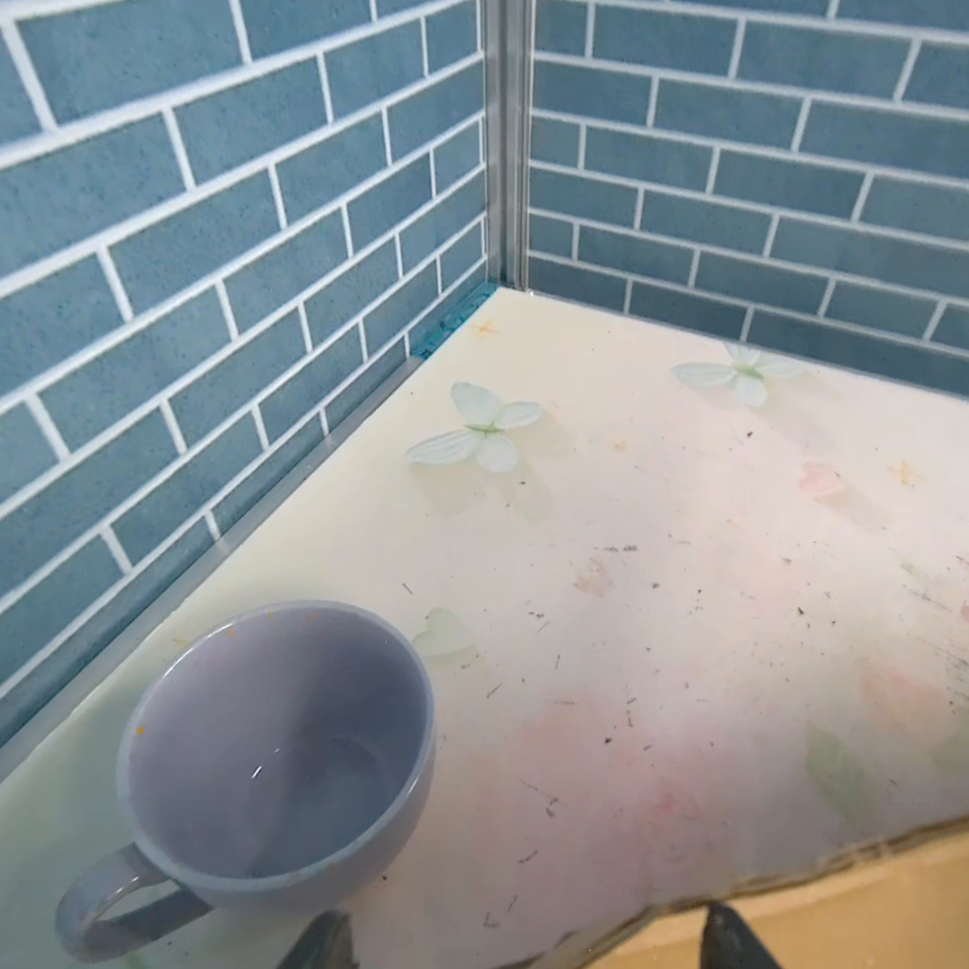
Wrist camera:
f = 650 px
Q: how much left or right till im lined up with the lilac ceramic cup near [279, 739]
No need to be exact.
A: 0.12 m to the left, more or less.
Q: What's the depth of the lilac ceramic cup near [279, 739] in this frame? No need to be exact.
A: 0.31 m.
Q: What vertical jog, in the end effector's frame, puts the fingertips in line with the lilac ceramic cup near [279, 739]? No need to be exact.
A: Go 0.13 m down.
